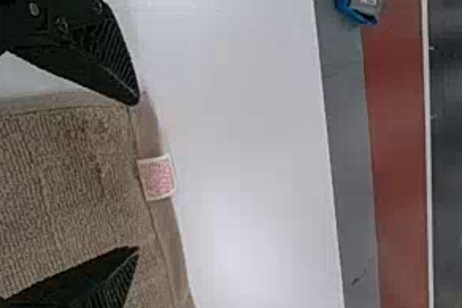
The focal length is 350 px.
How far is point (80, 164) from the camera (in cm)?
19.2
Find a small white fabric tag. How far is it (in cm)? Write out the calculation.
Position in the image: (156, 177)
Endpoints: (153, 158), (161, 199)
Size in the image = √((161 - 153)² + (199 - 158)²) = 42 px
True size ≈ 2.6 cm
Depth = focal length × true size / size in the image = 350 × 2.6 / 42 = 21.7 cm
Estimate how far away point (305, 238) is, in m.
0.346
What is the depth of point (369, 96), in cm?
197.8
